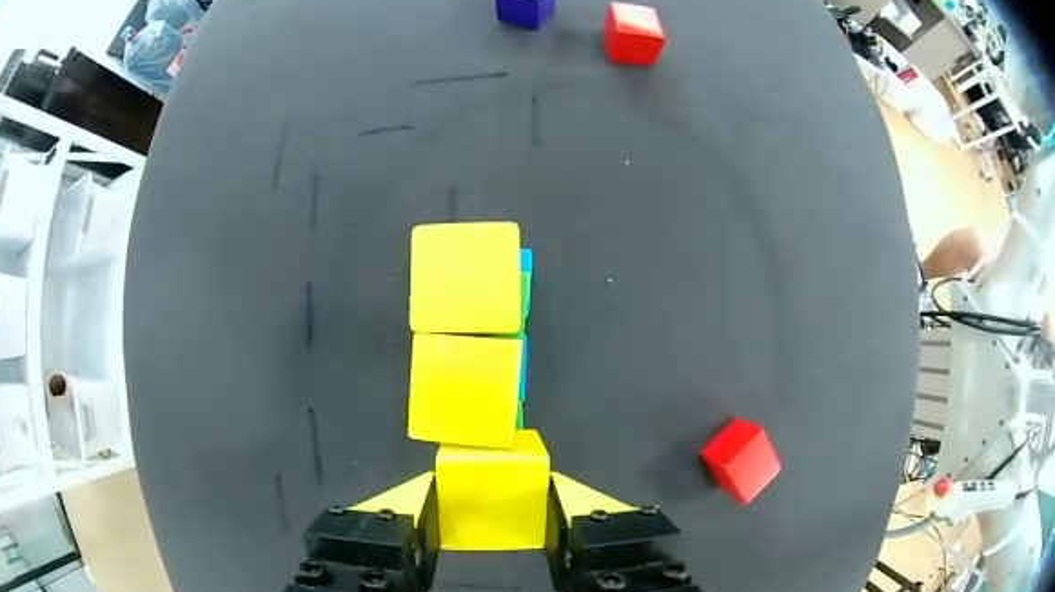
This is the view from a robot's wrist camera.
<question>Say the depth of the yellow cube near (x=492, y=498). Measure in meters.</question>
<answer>0.10 meters.</answer>
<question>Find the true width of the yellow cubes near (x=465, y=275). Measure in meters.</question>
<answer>0.03 meters.</answer>
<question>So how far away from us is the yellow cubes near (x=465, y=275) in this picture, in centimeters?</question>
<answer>10 centimeters.</answer>
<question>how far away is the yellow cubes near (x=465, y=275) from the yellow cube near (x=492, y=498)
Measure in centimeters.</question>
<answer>6 centimeters.</answer>
